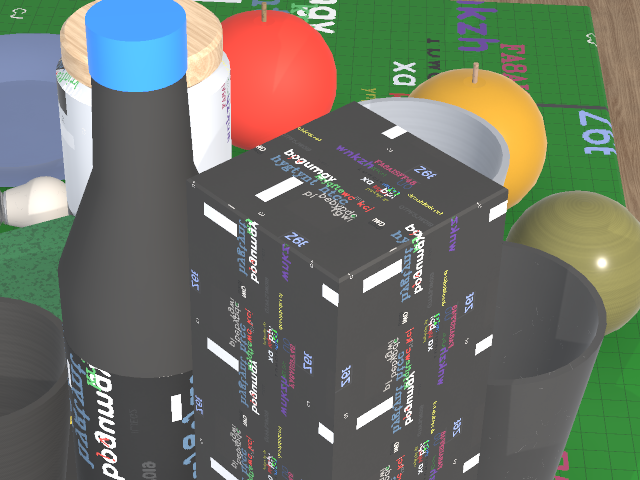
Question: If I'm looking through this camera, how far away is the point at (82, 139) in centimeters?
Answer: 68.9 cm

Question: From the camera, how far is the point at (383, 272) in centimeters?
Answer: 43.7 cm

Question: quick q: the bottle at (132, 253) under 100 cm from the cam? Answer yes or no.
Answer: Yes

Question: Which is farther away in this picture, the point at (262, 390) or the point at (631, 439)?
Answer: The point at (631, 439)

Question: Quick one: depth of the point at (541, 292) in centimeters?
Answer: 61.7 cm

